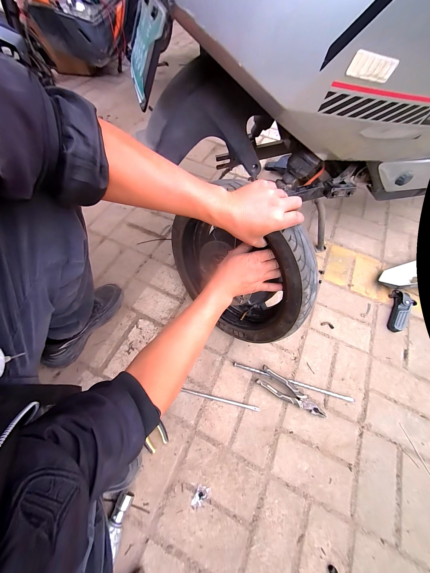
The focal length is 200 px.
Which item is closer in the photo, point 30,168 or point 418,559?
point 30,168

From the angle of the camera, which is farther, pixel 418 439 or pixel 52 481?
pixel 418 439

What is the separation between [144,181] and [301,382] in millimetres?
611

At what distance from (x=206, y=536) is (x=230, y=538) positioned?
2.03 inches

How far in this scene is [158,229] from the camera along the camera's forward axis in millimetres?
790

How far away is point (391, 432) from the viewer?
0.518 meters

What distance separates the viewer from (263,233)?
31.4 cm

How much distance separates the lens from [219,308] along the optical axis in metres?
0.356

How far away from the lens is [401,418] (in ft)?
1.745

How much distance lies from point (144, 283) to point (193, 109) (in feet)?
1.609

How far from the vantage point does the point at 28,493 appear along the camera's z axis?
13.6 centimetres

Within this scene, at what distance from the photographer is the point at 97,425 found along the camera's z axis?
20.0cm

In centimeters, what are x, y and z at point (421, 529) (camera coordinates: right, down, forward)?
(45.8, 54.0, 44.2)

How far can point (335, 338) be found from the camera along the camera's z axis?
626mm

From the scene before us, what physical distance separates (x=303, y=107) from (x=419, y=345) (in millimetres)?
747

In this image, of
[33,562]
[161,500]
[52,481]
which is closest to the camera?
[33,562]

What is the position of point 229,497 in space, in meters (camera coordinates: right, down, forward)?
(0.032, 0.477, 0.450)

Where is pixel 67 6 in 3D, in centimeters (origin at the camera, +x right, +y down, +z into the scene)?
(-66.3, -126.2, 89.7)

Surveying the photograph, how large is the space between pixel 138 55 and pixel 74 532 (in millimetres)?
636

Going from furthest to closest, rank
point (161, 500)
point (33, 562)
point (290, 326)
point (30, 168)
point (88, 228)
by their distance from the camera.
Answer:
point (88, 228) > point (161, 500) > point (290, 326) > point (30, 168) > point (33, 562)

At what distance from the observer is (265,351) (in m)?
0.602

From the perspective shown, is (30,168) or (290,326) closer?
(30,168)

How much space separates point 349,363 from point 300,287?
0.423 metres
